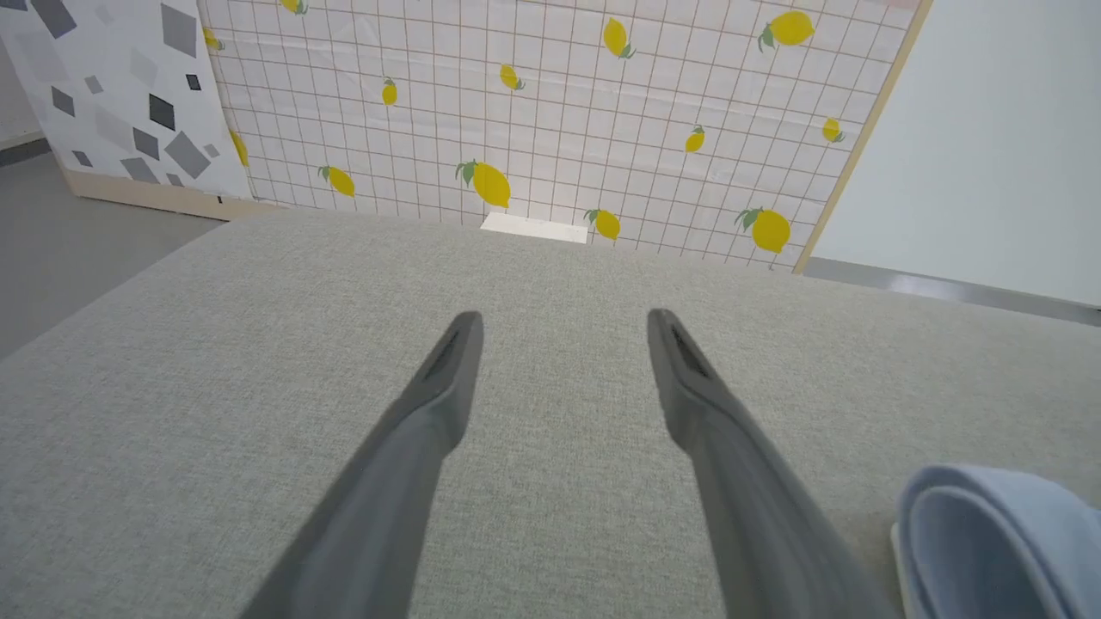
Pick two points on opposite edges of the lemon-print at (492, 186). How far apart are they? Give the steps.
Real size ≈ 12.0 cm
Opposite edges: (464, 163), (509, 200)
Size in pixels = sqrt((509 - 464)^2 + (200 - 163)^2) = 58 px
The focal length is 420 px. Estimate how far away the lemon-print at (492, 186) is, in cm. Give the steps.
Distance from the camera = focal length * real size / size in pixels = 420 * 12.0 / 58 = 86.9 cm
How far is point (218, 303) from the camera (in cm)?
27.9
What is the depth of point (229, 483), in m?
0.176
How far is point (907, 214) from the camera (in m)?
0.972
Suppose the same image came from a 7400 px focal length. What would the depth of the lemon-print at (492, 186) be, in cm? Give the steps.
Distance from the camera = focal length * real size / size in pixels = 7400 * 12.0 / 58 = 1531.0 cm
